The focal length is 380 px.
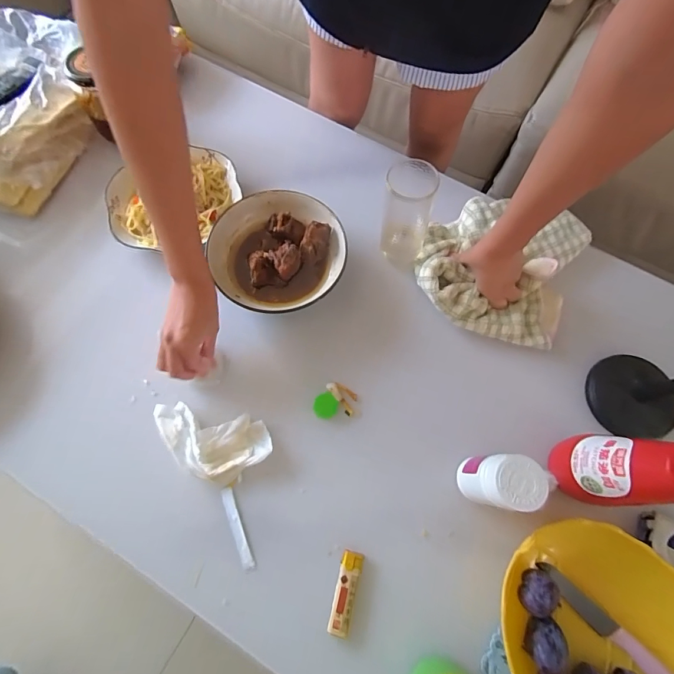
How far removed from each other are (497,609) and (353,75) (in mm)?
723

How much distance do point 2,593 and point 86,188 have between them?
34.61 inches

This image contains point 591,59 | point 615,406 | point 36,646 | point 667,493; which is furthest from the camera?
point 36,646

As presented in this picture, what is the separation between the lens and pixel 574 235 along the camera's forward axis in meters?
0.551

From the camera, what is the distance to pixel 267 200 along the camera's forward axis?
55.1cm

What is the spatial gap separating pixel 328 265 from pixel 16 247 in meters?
0.523

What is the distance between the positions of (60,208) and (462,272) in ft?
2.258

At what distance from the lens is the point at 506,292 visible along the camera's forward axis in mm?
522

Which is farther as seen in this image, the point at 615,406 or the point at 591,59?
the point at 615,406

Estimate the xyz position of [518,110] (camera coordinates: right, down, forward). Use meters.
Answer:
(0.359, -0.449, 0.747)

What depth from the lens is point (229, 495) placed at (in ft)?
1.466

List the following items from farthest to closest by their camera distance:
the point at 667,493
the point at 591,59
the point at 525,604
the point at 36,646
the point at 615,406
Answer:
the point at 36,646 > the point at 615,406 > the point at 525,604 > the point at 667,493 > the point at 591,59

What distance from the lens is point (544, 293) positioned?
53.2 centimetres

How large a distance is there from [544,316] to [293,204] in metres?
0.388

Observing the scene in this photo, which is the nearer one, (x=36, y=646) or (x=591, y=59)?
(x=591, y=59)

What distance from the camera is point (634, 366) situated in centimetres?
49.0

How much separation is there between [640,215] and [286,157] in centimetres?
72.3

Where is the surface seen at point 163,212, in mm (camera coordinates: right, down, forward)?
(-164, -118, 357)

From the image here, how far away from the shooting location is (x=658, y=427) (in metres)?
0.478

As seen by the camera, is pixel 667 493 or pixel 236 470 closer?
pixel 667 493

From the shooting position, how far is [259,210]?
549 mm

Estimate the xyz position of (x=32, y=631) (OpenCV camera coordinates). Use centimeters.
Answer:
(-64.6, 62.3, 79.7)

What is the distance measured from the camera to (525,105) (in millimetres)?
744
